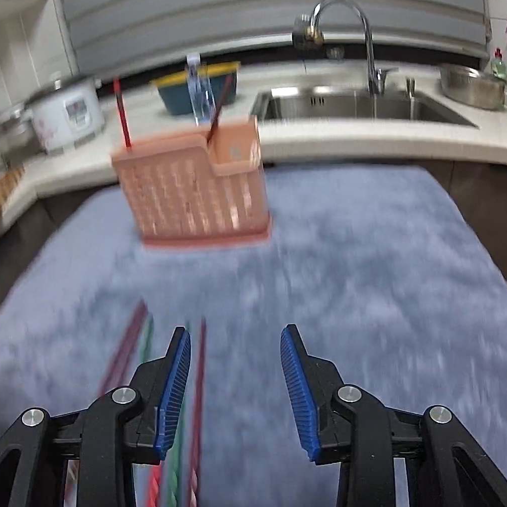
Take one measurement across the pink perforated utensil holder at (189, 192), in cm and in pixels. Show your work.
Actual size ~ 15.4 cm
Opposite edges: (182, 130), (201, 246)
Apparent size = sqrt((201 - 182)**2 + (246 - 130)**2) = 118 px
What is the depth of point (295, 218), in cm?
41.5
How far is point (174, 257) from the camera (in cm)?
40.1
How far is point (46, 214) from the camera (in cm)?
74.4
